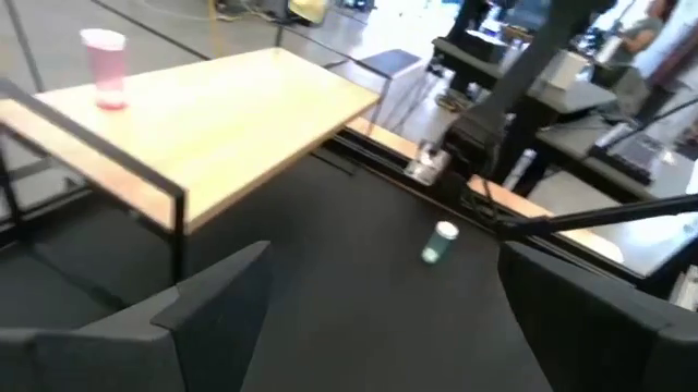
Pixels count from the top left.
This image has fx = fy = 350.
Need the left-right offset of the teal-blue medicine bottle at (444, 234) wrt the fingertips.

right: 11.3 centimetres

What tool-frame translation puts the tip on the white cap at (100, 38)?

left: 21.3 centimetres; up: 8.1 centimetres; forward: 21.1 centimetres

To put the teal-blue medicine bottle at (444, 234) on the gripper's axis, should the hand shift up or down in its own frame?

down

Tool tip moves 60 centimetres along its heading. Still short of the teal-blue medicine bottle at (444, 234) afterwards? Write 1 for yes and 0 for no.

0

